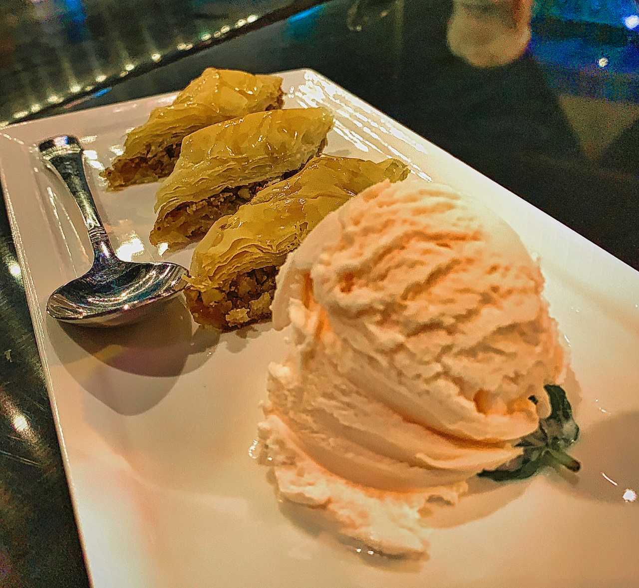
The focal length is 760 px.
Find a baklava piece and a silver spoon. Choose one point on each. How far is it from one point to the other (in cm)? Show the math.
Baklava piece: at (271, 237), depth ≈ 23.4 cm
Silver spoon: at (107, 271), depth ≈ 23.8 cm
Offset across the image ≈ 5.3 cm
Depth offset = 23.8 − 23.4 = 0.4 cm
Total distance = √(offset across the image² + depth offset²) = √(5.3² + 0.4²) = 5.3 cm
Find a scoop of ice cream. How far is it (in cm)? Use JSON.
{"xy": [410, 343], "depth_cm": 17.3}
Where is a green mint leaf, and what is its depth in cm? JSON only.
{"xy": [543, 442], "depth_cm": 18.5}
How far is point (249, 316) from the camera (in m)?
0.232
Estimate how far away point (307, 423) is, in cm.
18.6
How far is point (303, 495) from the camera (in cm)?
17.8
